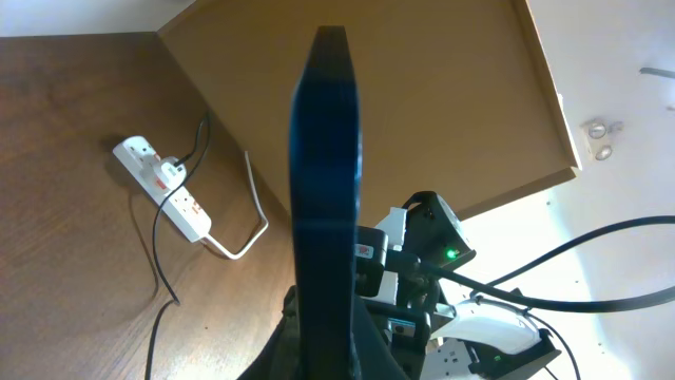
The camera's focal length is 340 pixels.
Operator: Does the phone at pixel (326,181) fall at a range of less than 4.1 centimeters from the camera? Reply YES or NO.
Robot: NO.
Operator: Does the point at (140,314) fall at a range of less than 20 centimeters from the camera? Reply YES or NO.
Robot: NO.
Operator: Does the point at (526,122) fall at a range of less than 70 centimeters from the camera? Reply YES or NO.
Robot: NO.
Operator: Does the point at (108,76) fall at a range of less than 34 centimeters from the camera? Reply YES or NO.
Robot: NO.
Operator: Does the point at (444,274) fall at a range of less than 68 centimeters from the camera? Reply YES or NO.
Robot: YES.
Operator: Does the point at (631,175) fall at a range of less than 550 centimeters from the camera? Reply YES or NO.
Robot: YES.
